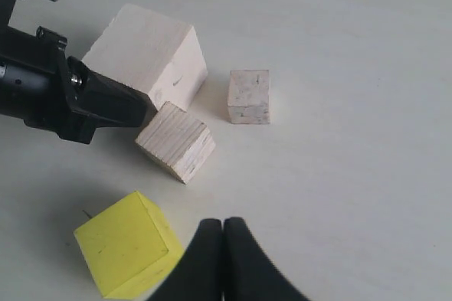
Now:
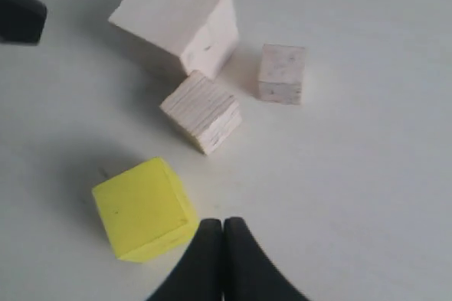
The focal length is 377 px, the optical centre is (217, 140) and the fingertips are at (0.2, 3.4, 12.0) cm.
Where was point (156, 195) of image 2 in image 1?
[136, 229]
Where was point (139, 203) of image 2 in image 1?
[121, 239]
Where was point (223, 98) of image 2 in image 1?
[194, 126]
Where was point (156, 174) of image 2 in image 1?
[135, 208]
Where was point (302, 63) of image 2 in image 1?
[266, 84]
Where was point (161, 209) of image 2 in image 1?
[142, 242]
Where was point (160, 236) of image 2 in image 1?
[144, 269]
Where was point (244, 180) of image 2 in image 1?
[223, 203]
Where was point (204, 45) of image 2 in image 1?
[172, 80]
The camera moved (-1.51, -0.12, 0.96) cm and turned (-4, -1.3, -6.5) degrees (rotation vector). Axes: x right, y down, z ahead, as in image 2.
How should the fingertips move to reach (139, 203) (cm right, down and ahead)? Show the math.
Match in image 1: (121, 239)
Lens distortion: small
Corrected for the turn = (121, 239) rotated by (4, 1.3, 6.5) degrees = (122, 200)
Shift in x = 122 - 139 = -17 px
Pixels from centre = 122 - 217 = -95 px
Depth = (focal length × move right - pixels from centre × move ahead) / shift = (377 × (-1.51) - (-95) × 0.96) / (-17) = (-569.27 - (-91.2)) / (-17) = -478.07 / (-17) = 28.1 cm
Right of the camera = (x - centre x) × depth / focal length = (139 - 217) × 28.1 / 377 = -5.8 cm
Down from the camera = (y - centre y) × depth / focal length = (203 - 140) × 28.1 / 377 = 4.7 cm
Offset = (right, down, depth) - fingertips = (-5.8, 4.7, 28.1) - (0.2, 3.4, 12.0) = (-6.0, 1.3, 16.1) cm
Is that point where the fingertips would close? no
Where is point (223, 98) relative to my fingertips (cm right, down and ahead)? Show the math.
Match in image 1: (194, 126)
Lens distortion: small
Corrected for the turn = (194, 126) rotated by (4, 1.3, 6.5) degrees = (206, 98)
Shift in x = 206 - 223 = -17 px
Pixels from centre = 206 - 217 = -11 px
Depth = (focal length × move right - pixels from centre × move ahead) / shift = (377 × (-1.51) - (-11) × 0.96) / (-17) = (-569.27 - (-10.56)) / (-17) = -558.71 / (-17) = 32.9 cm
Right of the camera = (x - centre x) × depth / focal length = (223 - 217) × 32.9 / 377 = 0.5 cm
Down from the camera = (y - centre y) × depth / focal length = (98 - 140) × 32.9 / 377 = -3.7 cm
Offset = (right, down, depth) - fingertips = (0.5, -3.7, 32.9) - (0.2, 3.4, 12.0) = (0.3, -7.1, 20.9) cm
Is that point where the fingertips would close? no
